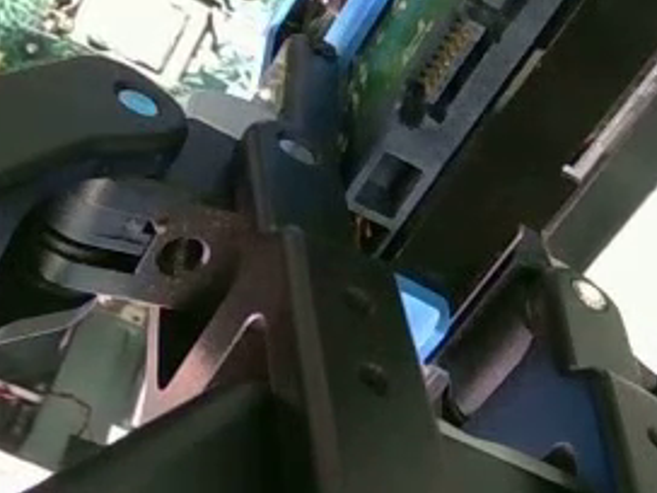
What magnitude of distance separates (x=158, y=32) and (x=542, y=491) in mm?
362

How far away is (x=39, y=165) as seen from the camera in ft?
0.30

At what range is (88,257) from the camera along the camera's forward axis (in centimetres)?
10.8

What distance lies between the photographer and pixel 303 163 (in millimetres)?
117

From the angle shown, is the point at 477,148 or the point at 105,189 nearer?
the point at 105,189

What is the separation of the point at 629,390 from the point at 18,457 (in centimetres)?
30.2

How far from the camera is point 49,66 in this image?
107mm

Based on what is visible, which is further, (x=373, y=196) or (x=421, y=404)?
(x=373, y=196)

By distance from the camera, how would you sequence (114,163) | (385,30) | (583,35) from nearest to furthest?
(114,163) → (583,35) → (385,30)

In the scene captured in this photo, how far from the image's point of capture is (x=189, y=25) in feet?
1.38

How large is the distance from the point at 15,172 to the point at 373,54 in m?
0.07

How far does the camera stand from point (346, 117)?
14.7cm

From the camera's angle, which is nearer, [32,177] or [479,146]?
[32,177]

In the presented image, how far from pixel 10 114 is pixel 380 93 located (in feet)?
0.20

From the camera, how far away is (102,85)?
109 millimetres

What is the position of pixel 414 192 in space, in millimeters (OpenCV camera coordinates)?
(12, -8, 137)

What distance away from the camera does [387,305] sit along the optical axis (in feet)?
0.31

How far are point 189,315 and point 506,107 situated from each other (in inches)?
2.03

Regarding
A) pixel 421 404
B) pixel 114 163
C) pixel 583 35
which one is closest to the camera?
pixel 421 404

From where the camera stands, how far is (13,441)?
36.2 centimetres

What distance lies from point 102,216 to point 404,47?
2.09 inches

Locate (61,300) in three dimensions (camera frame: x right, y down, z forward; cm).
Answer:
(-3.1, 0.6, 10.9)

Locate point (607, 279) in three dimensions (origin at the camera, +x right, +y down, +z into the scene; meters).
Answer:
(0.147, 0.017, 0.510)
